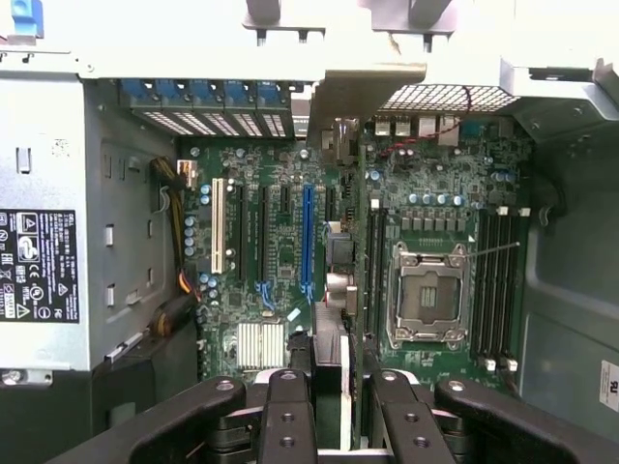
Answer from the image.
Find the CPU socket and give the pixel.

426,294

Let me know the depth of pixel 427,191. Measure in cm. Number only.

35.3

